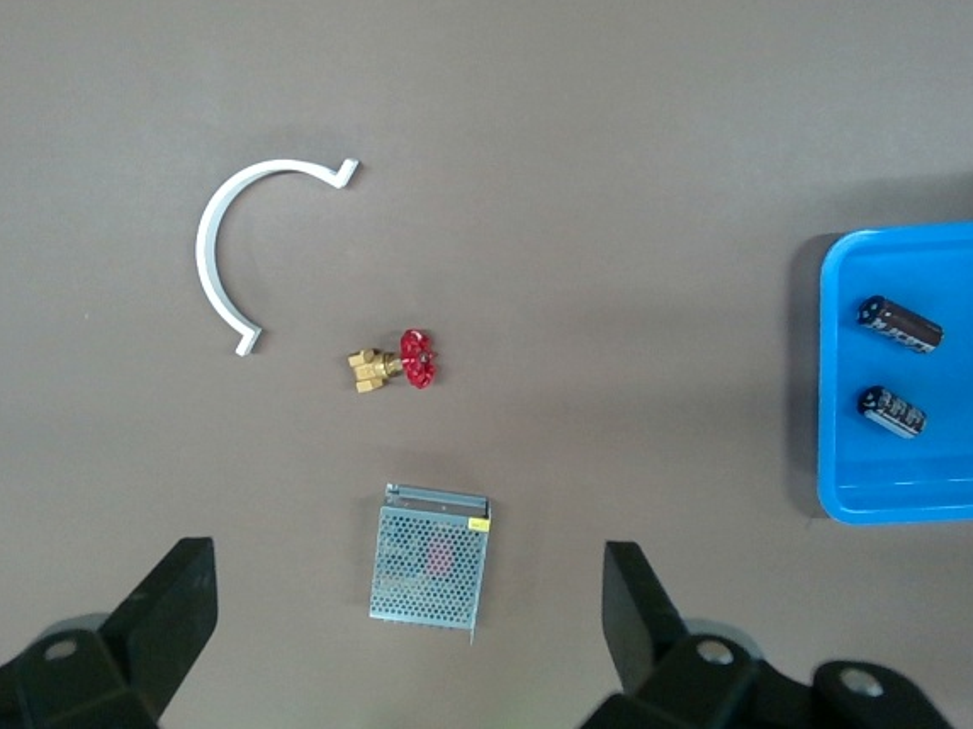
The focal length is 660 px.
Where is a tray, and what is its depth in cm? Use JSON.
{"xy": [854, 425], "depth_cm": 60.2}
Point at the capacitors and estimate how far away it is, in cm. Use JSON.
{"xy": [890, 410], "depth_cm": 56.9}
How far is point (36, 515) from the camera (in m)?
0.635
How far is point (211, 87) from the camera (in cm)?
57.5
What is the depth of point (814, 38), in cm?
55.7
